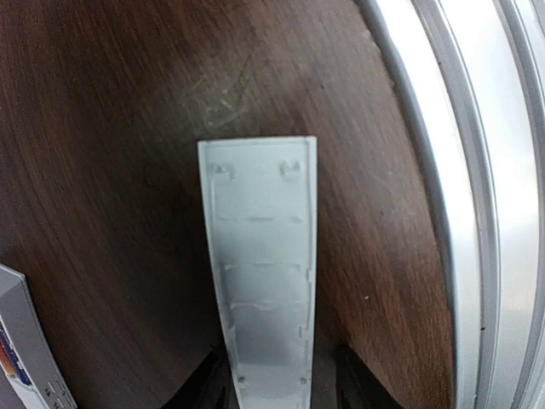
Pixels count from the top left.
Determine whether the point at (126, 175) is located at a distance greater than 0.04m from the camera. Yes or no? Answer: yes
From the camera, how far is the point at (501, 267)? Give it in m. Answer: approx. 0.079m
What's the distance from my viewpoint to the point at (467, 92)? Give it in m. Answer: approx. 0.063m
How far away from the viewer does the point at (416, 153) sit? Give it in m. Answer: approx. 0.070m
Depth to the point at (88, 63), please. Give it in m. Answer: approx. 0.064m
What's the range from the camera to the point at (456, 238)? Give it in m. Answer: approx. 0.077m
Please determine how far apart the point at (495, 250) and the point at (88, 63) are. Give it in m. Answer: approx. 0.141m
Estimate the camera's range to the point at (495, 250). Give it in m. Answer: approx. 0.077m
